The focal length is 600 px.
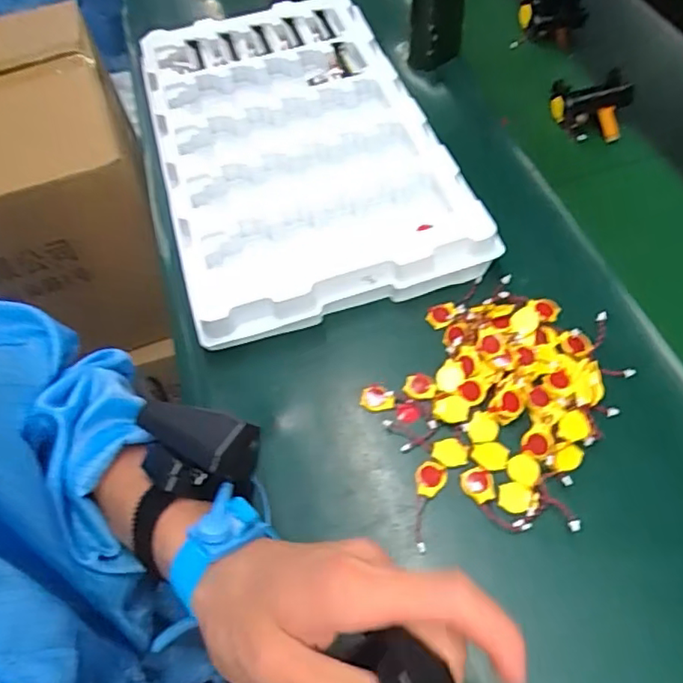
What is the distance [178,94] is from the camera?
0.64 m

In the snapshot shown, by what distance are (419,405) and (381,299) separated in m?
0.11

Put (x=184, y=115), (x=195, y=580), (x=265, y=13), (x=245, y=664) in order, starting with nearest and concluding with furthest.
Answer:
1. (x=245, y=664)
2. (x=195, y=580)
3. (x=184, y=115)
4. (x=265, y=13)

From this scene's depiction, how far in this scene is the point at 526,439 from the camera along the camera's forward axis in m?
0.41

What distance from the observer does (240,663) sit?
0.24 m

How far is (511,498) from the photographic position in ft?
1.28

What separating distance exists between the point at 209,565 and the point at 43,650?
0.230ft

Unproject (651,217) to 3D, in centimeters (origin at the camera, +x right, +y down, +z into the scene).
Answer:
(29.2, -11.7, 54.4)

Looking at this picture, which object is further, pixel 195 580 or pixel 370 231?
pixel 370 231

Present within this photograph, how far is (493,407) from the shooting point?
0.42m

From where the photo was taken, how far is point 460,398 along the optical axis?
433 millimetres

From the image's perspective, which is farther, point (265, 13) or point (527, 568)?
point (265, 13)

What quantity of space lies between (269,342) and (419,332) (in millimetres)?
123

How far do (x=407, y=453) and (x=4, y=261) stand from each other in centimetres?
43.5

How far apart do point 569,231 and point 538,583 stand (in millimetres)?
301

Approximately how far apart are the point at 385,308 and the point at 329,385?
87 millimetres

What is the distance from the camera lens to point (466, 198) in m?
0.50

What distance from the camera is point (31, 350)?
0.39 m

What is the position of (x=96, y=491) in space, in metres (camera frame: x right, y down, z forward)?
(-0.135, 0.083, 0.343)

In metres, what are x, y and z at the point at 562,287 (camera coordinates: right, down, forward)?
(0.181, -0.045, 0.479)

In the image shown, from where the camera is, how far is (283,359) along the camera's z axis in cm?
48.5

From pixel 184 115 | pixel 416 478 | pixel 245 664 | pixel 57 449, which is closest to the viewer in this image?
pixel 245 664
